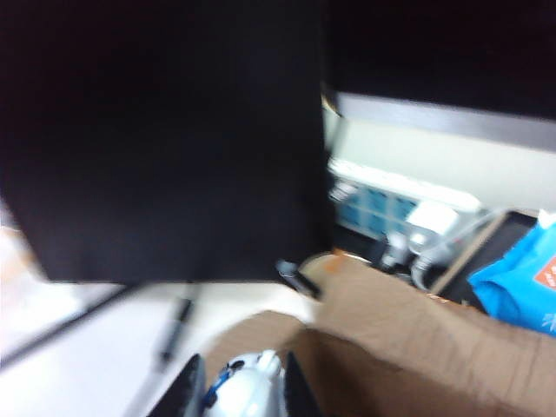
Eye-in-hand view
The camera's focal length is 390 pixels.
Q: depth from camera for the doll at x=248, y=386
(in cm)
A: It's roughly 9.3 cm from the lens.
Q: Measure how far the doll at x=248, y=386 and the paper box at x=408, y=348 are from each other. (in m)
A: Best guess: 0.166 m.
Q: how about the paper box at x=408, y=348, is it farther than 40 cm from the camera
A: no
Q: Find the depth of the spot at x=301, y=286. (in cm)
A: It's about 34.9 cm away.
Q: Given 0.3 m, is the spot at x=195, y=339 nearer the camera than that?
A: no
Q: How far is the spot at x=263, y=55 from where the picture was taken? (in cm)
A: Roughly 29.6 cm from the viewpoint.
